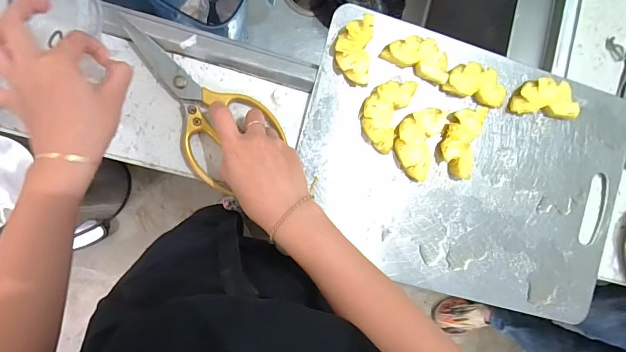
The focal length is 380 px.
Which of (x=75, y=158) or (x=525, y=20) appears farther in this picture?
(x=525, y=20)

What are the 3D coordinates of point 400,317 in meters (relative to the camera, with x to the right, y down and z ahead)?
(0.065, 0.106, 0.284)

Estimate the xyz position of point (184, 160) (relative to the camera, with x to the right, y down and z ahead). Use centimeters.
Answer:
(-13.1, -1.6, 39.0)

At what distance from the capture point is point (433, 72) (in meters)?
0.409

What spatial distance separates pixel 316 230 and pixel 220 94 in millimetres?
177

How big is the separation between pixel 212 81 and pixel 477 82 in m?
0.287

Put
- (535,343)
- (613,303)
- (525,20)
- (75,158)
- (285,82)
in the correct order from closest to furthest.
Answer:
(75,158) < (285,82) < (525,20) < (613,303) < (535,343)

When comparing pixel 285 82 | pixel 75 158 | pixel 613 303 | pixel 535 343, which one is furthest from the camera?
pixel 535 343

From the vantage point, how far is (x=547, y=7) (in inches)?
18.27

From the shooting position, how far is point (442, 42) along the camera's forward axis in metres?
0.413

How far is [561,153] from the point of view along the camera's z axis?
0.444 metres

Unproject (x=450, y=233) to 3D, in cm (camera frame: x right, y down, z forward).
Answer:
(15.5, 6.4, 42.9)

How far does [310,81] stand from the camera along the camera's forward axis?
407 mm

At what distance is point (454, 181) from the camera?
1.388 feet

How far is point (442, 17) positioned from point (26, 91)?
66.6 cm

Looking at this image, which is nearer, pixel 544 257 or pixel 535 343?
pixel 544 257

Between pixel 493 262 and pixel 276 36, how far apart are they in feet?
1.733

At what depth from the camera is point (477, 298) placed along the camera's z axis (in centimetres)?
43.0

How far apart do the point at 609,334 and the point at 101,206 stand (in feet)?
4.202

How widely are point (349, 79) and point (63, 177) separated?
275mm

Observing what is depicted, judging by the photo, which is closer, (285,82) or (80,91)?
(80,91)

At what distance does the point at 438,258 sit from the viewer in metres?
0.427

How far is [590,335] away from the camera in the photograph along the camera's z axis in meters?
0.833
